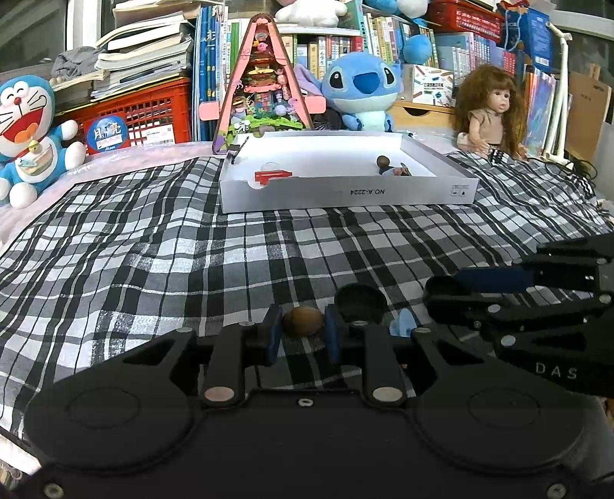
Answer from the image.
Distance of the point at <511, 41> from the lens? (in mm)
around 525 mm
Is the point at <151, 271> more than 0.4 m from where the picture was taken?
no
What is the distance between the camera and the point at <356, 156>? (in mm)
around 433 mm
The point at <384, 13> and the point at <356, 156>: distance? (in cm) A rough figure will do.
around 44 cm
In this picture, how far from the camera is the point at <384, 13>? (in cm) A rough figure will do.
around 51 cm
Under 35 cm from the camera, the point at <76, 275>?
yes
